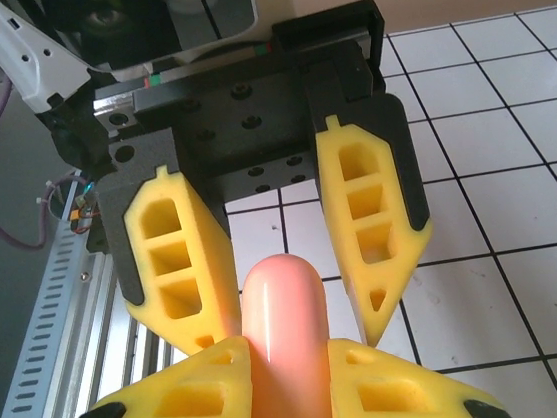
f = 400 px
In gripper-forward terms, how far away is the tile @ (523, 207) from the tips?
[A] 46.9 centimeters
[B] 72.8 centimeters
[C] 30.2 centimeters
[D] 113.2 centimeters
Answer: C
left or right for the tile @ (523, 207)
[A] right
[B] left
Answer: A
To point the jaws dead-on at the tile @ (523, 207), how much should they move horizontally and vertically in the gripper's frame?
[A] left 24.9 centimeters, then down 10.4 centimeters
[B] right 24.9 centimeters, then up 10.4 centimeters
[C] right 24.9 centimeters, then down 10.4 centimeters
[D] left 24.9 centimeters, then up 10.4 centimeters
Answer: C
